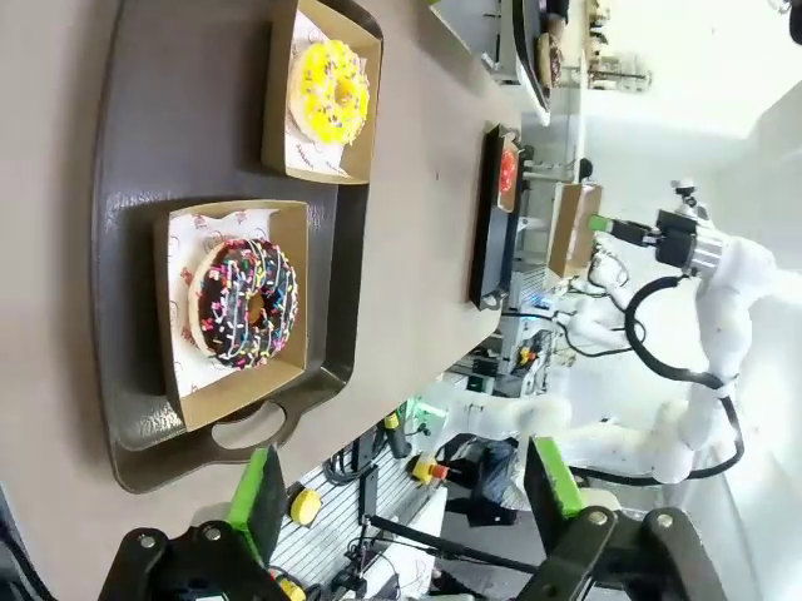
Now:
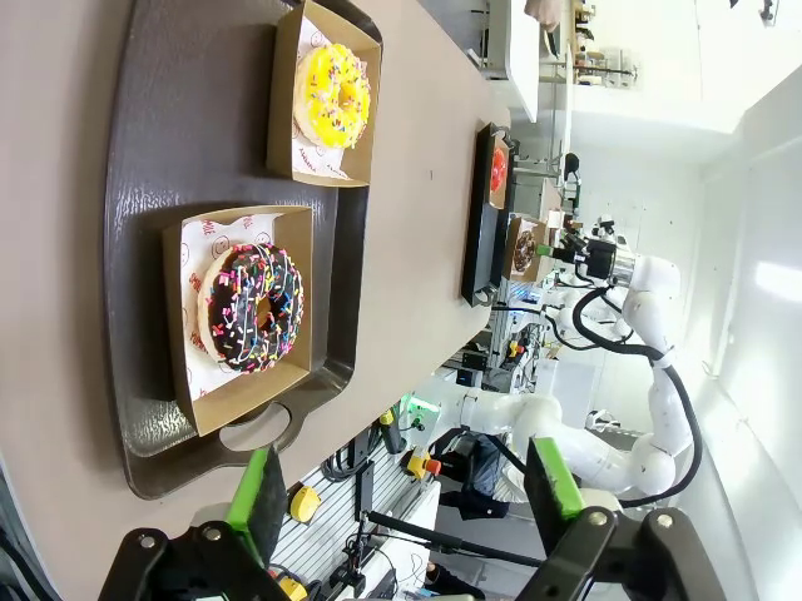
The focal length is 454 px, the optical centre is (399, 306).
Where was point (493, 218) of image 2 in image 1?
[502, 221]
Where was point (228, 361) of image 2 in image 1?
[218, 356]
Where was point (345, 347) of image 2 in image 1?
[343, 347]
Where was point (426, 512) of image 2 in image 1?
[432, 518]
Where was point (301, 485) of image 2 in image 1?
[302, 487]
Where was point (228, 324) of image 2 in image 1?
[218, 319]
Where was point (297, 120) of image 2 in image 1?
[293, 116]
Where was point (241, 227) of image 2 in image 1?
[234, 222]
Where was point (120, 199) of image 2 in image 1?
[111, 192]
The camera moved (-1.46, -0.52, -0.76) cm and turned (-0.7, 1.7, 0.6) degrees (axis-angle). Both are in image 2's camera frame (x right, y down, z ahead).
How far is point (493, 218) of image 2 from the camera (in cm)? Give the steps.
Match in image 1: (502, 221)
Lens distortion: small
With the camera's turn undone = (502, 221) rotated by (0.7, -1.7, -0.6) degrees = (487, 215)
Parallax in x = 487 - 493 = -6 px, too small to triangulate
Depth: about 106.0 cm
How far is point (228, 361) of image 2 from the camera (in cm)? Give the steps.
Match in image 1: (218, 356)
Lens distortion: too large to triangulate
Depth: about 29.0 cm
